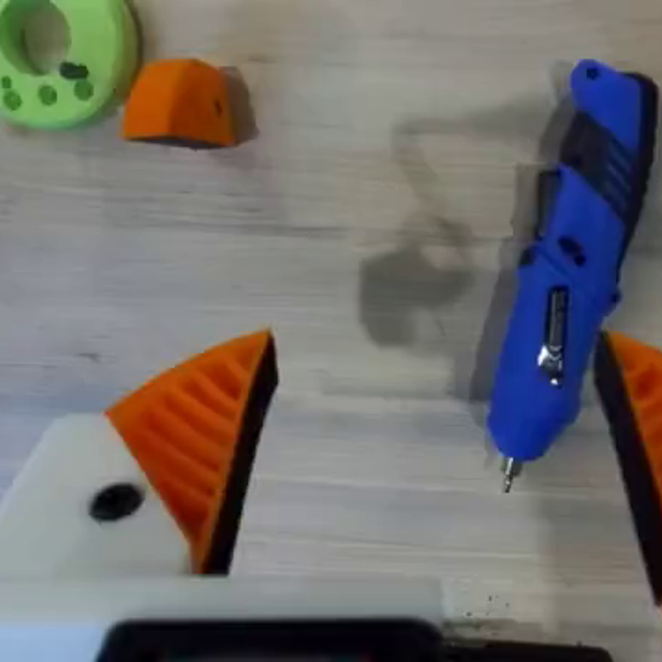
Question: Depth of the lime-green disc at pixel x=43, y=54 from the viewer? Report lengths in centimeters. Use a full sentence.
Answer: Looking through the camera, the lime-green disc at pixel x=43, y=54 is about 35.4 centimeters away.

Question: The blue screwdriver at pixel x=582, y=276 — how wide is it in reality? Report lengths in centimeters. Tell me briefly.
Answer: The blue screwdriver at pixel x=582, y=276 measures 5.2 centimeters across.

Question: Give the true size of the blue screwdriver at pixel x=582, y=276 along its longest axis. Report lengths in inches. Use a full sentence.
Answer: The span of the blue screwdriver at pixel x=582, y=276 along its longest direction is 7.9 inches.

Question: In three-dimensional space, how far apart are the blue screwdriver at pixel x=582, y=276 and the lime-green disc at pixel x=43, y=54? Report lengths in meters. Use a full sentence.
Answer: The actual distance between the blue screwdriver at pixel x=582, y=276 and the lime-green disc at pixel x=43, y=54 is close to 0.304 meters.

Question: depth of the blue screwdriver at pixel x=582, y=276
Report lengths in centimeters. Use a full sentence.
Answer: The blue screwdriver at pixel x=582, y=276 lies at roughly 33.0 centimeters from the camera.

